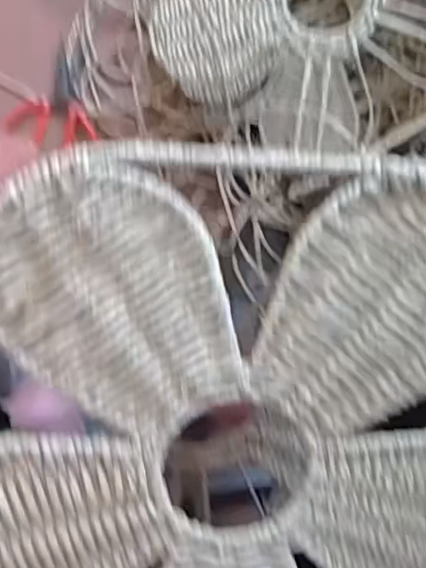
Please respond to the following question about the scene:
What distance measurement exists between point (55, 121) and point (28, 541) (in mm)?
538

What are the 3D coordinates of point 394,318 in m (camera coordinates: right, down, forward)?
(0.093, 0.018, 0.326)

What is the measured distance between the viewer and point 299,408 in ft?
1.09

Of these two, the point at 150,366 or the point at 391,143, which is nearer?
the point at 150,366

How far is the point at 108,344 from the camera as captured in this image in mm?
306

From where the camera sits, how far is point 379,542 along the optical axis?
353mm

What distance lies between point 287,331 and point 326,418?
0.174 ft

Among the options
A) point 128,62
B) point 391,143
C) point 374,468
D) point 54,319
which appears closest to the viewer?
point 54,319

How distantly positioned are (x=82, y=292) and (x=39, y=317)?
25mm

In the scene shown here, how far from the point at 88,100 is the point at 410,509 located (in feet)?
1.91

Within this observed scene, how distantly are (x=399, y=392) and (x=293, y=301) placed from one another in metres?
0.07

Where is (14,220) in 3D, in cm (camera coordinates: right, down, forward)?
(-9.4, -3.0, 28.3)

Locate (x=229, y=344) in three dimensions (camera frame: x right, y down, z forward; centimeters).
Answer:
(0.8, 3.1, 31.7)

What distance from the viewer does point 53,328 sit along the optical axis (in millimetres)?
303

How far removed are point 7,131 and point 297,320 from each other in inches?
20.77

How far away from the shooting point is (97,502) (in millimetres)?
322

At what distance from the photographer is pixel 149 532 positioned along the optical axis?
1.084ft

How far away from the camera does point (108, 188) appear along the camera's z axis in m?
0.29

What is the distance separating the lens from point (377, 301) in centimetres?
32.4

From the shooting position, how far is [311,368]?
0.33 metres

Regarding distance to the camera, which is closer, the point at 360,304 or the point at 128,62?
the point at 360,304

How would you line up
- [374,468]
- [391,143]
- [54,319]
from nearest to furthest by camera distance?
[54,319] < [374,468] < [391,143]

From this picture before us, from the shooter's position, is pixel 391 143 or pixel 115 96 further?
pixel 115 96
